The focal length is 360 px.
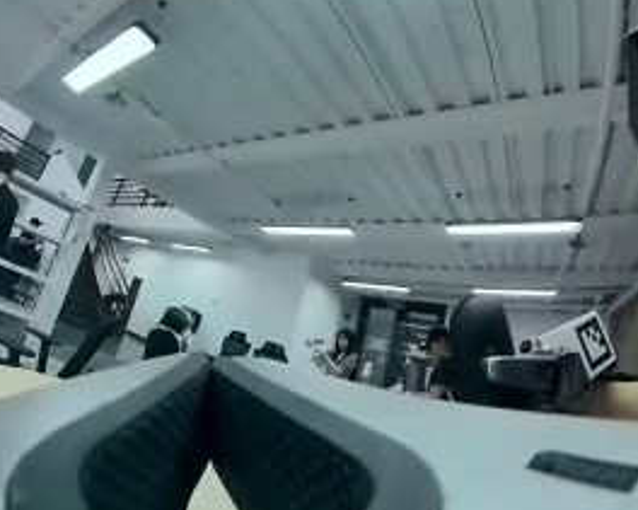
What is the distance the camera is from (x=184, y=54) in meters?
2.261

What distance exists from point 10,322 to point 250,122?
357.9 cm

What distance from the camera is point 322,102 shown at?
268.7cm

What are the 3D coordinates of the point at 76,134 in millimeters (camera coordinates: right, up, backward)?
(-2824, 1370, -3471)

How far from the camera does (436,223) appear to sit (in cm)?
458.5

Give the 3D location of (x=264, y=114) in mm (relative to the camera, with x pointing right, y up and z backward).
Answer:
(-424, 1188, -2943)

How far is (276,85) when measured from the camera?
2.554 metres

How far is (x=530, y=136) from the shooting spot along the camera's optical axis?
2.714m

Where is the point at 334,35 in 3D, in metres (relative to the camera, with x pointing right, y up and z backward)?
(0.162, 1.310, -2.006)

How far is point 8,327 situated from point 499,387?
15.514ft

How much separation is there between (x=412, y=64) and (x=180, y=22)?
155.2cm

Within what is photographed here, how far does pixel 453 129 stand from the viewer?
256.0cm

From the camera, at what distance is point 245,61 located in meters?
2.311

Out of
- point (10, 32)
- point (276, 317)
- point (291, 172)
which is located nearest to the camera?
point (10, 32)

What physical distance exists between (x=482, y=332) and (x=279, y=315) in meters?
5.044

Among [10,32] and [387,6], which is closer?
[387,6]

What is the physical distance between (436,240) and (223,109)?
3284mm

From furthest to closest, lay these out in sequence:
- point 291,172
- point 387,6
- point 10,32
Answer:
point 291,172, point 10,32, point 387,6

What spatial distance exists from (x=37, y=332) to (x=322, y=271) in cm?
437.2

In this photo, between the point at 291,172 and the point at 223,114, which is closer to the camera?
the point at 223,114

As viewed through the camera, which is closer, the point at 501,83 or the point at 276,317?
the point at 501,83

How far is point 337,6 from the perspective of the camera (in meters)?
1.780

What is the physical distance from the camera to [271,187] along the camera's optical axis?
4378mm
